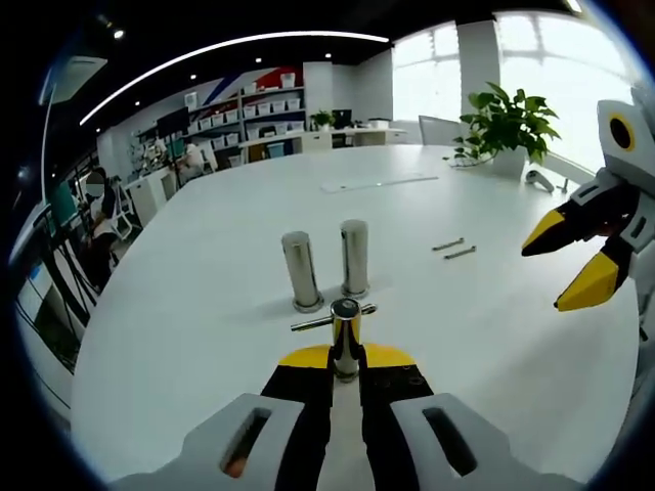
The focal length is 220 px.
**Question:** How far from the camera would you say the point at x=370, y=345 is?
**Answer:** 0.101 m

**Question:** Camera-to-point at x=423, y=77 range?
**Answer:** 2.549 m

**Question:** How far into the scene is the point at x=194, y=99, counting from the camera?
**Answer:** 3.161 m

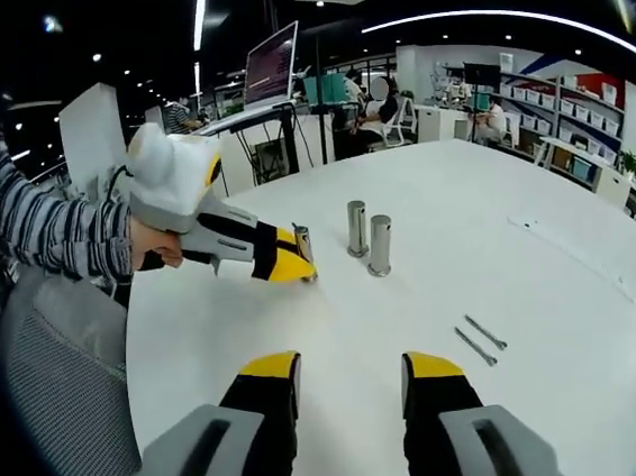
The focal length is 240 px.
**Question:** How far from the camera would you say the point at x=452, y=261 is?
**Answer:** 0.249 m

**Question:** Camera-to-point at x=380, y=327 range?
**Answer:** 0.194 m

**Question:** How far into the scene is the point at x=259, y=227, counting from the camera?
**Answer:** 0.234 m

